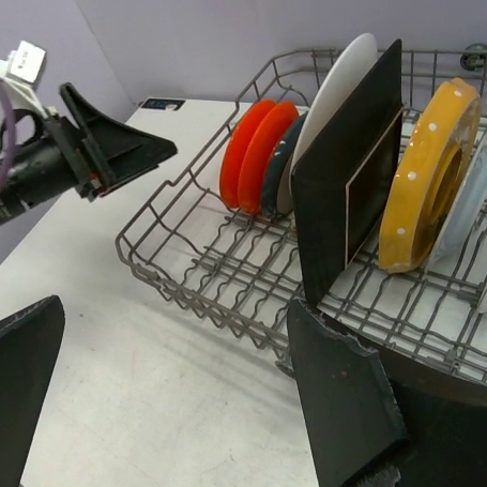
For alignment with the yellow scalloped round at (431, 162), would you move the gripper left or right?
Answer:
Right
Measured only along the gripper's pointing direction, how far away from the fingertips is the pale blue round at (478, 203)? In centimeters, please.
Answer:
~19.5 cm
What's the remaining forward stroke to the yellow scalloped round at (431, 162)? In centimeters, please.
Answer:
~19.8 cm
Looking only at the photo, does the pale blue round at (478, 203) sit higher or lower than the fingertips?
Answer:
Higher
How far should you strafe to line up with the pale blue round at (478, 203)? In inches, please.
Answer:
Right 10.3 in
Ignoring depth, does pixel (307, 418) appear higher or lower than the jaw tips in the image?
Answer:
Lower
